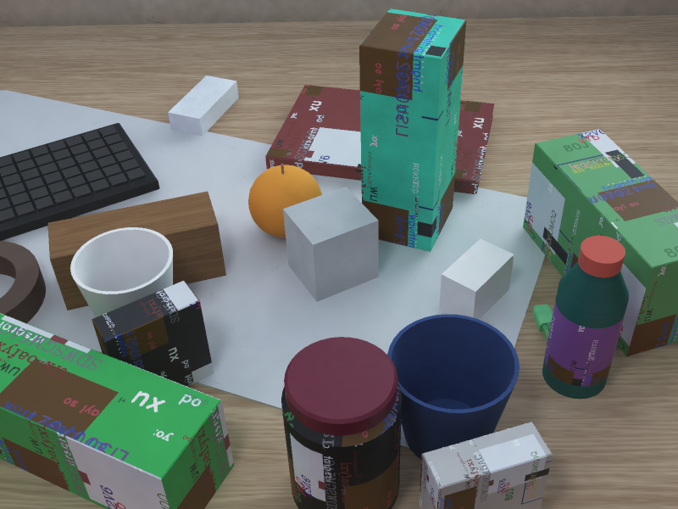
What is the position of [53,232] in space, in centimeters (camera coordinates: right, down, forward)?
(-24.7, -1.9, 72.7)

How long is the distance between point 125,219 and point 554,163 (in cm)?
37.6

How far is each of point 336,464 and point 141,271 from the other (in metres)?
0.29

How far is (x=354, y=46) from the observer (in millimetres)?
1104

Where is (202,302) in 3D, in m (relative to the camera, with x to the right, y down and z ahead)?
(-0.121, 0.042, 0.742)

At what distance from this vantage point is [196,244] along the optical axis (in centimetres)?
73.5

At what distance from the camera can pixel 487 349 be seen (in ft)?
1.99

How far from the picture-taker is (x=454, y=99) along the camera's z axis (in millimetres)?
730

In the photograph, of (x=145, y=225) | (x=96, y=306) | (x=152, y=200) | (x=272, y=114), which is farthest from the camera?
(x=272, y=114)

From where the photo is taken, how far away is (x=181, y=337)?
0.64 metres

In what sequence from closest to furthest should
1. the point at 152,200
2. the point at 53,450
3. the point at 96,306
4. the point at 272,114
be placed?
1. the point at 53,450
2. the point at 96,306
3. the point at 152,200
4. the point at 272,114

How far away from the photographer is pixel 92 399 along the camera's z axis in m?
0.57

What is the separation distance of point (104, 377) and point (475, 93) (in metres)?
0.60

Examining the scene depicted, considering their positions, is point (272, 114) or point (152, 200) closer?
point (152, 200)

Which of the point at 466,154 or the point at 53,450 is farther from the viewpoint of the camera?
the point at 466,154

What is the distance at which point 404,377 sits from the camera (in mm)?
613

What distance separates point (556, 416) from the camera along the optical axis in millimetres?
639

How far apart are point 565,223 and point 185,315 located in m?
0.33

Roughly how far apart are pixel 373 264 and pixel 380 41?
0.634 feet

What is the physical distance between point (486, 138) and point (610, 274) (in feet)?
1.14

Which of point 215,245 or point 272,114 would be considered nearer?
point 215,245

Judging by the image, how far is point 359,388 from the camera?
510mm

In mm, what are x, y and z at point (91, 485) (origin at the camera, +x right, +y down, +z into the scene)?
(-170, 159, 576)
